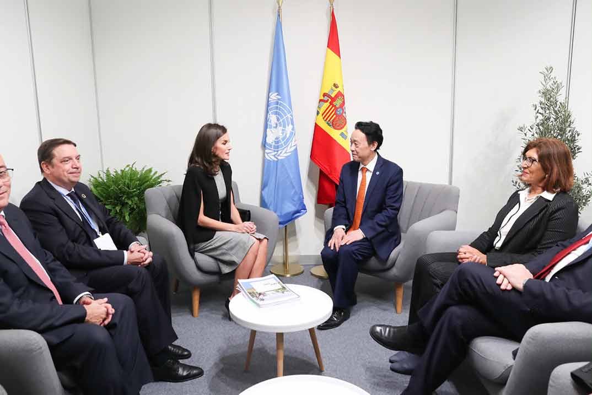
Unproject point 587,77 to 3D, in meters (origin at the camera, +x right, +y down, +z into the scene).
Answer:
(2.50, -1.03, 3.82)

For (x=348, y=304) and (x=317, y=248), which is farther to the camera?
(x=317, y=248)

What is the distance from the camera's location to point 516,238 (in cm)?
265

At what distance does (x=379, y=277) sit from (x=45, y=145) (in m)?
2.46

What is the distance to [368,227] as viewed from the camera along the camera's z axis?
3.45 m

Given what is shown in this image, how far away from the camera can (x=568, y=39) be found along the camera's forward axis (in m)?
3.95

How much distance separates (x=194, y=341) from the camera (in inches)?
120

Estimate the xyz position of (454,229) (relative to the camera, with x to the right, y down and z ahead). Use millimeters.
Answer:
(1212, 244, 3400)

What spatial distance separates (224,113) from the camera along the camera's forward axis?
4395 millimetres

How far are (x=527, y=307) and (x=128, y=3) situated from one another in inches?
163

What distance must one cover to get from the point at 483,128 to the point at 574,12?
1.22 metres

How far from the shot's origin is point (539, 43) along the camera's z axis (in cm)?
409

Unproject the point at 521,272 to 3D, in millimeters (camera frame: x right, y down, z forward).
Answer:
(1071, 357, 2115)

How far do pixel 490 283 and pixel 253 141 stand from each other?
9.36 feet

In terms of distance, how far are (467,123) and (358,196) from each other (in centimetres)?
163

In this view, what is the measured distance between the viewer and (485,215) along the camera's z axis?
4523 millimetres

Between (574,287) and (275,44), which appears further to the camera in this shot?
(275,44)

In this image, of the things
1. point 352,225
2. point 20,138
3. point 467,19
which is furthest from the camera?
point 467,19

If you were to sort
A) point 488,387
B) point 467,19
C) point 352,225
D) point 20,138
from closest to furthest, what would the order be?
point 488,387 → point 20,138 → point 352,225 → point 467,19

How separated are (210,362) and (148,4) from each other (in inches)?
130

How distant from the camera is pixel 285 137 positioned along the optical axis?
425cm

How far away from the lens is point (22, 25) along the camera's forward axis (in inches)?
123

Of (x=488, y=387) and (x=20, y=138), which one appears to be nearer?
(x=488, y=387)
